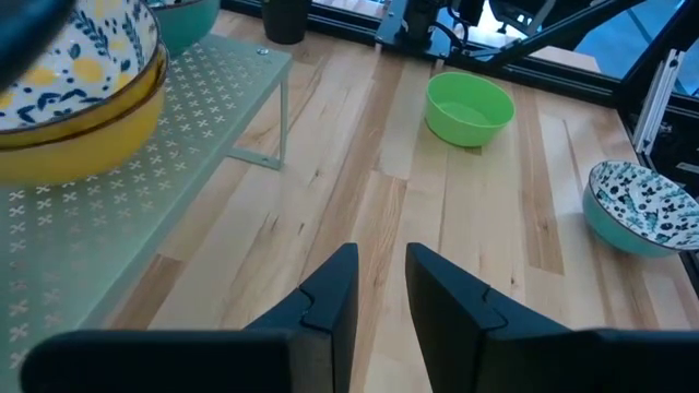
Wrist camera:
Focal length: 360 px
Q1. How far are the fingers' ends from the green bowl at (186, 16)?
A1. Close to 24.1 centimetres.

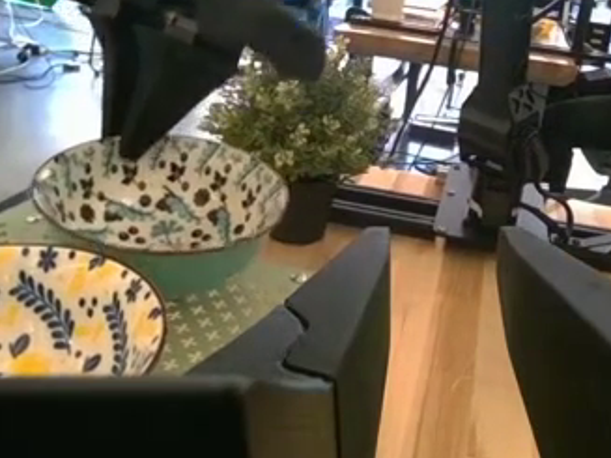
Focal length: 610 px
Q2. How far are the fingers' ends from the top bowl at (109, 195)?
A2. Close to 32.6 centimetres.

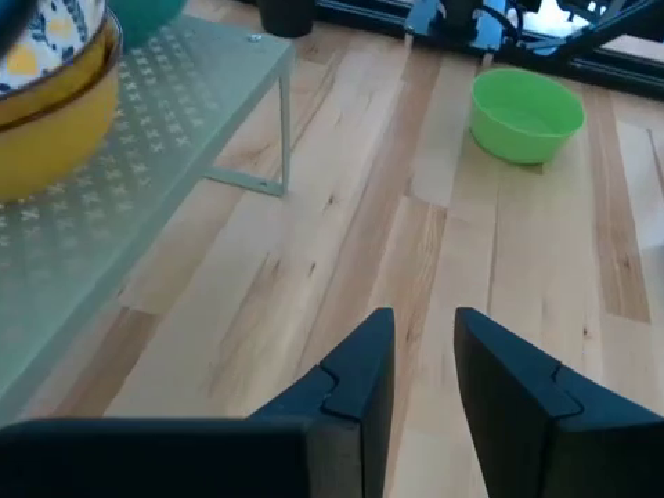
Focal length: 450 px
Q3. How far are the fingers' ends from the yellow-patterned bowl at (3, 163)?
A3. Close to 14.2 centimetres.

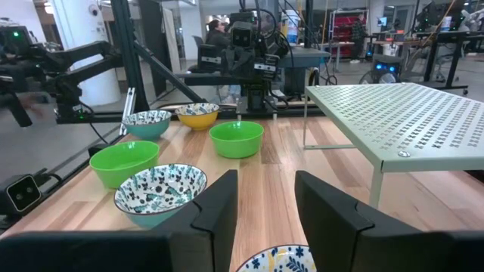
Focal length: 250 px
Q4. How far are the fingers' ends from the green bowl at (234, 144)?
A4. Close to 38.2 centimetres.

